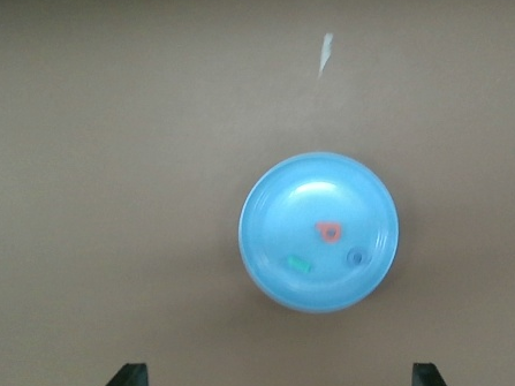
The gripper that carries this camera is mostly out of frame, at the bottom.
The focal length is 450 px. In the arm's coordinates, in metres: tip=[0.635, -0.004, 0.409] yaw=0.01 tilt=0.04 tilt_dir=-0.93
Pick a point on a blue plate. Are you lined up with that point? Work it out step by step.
Blue plate: pixel (283, 212)
Going straight down, the gripper lands at: (295, 215)
Gap right in the image ≈ -0.014 m
Gap up in the image ≈ 0.003 m
Image right, in the arm's axes = (cos(yaw), sin(yaw)) = (cos(0.01), sin(0.01)) = (1.000, 0.010)
Image up, in the arm's axes = (-sin(yaw), cos(yaw)) = (-0.010, 1.000)
Move = gap right × image right + gap up × image up = -0.014 × (1.000, 0.010) + 0.003 × (-0.010, 1.000) = (-0.014, 0.003) m
Goal = tip + move = (0.635, -0.004) + (-0.014, 0.003) = (0.621, -0.001) m
Length of the move = √((-0.014)² + 0.003²) = 0.014 m
Lined up (within 0.02 m)? 0.014 < 0.02, so yes
